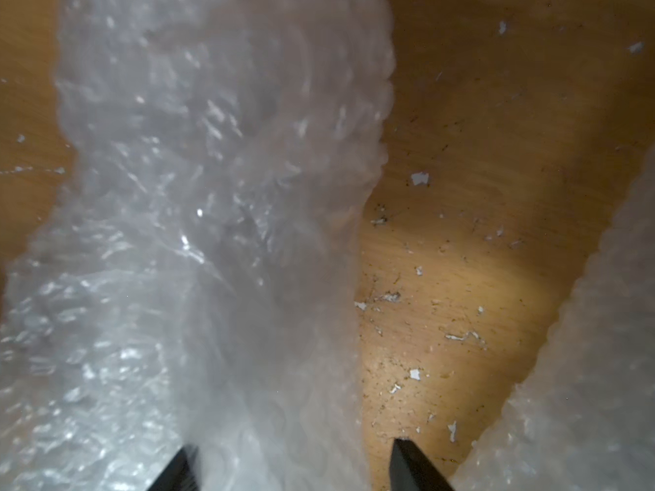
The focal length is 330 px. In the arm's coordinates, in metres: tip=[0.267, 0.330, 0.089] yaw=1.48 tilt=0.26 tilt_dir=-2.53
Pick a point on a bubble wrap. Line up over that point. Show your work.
Bubble wrap: pixel (609, 476)
Going straight down, the gripper lands at: (315, 334)
Offset right in the picture ≈ 0.089 m
Offset up in the picture ≈ 0.000 m
Picture right, in the arm's axes = (cos(yaw), sin(yaw)) = (cos(1.48), sin(1.48)) = (0.091, 0.996)
Picture up, in the arm's axes = (-sin(yaw), cos(yaw)) = (-0.996, 0.091)
Move = offset right × picture right + offset up × picture up = 0.089 × (0.091, 0.996) + 0.000 × (-0.996, 0.091) = (0.008, 0.089) m
Goal = tip + move = (0.267, 0.330) + (0.008, 0.089) = (0.275, 0.419) m
Length of the move = √(0.008² + 0.089²) = 0.089 m
Lined up before moving (within 0.02 m)? 0.089 ≥ 0.02, so no
